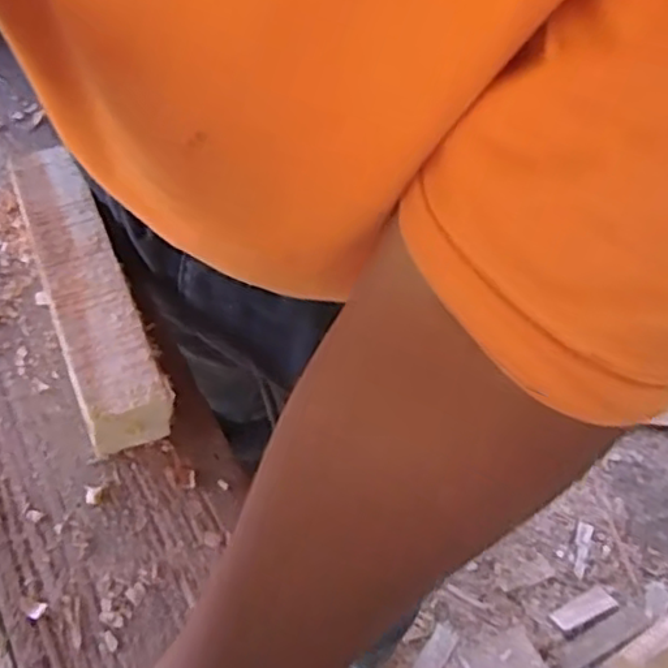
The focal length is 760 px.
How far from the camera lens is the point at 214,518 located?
1.448ft

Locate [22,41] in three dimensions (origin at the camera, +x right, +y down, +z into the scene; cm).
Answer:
(-12.5, -11.8, 27.9)

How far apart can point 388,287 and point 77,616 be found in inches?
10.64

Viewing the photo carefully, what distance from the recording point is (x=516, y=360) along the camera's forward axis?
0.216 meters

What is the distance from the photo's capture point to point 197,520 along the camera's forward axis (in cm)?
43.9

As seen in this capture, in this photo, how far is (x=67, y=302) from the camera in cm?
45.9

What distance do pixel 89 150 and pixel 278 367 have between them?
200 mm

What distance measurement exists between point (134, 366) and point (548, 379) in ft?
0.931

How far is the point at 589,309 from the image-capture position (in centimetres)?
19.5

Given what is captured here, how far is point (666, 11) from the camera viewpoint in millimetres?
143

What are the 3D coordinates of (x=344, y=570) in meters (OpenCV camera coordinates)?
(0.001, 0.077, 0.270)

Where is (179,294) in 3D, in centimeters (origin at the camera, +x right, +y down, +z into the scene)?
(-10.2, -2.6, 48.7)

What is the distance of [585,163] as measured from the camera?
6.75 inches

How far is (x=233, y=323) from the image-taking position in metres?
0.482

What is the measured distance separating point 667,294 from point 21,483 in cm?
37.0

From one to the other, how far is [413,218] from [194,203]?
0.357ft

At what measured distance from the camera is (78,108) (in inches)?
11.61

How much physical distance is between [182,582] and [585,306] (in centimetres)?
29.9
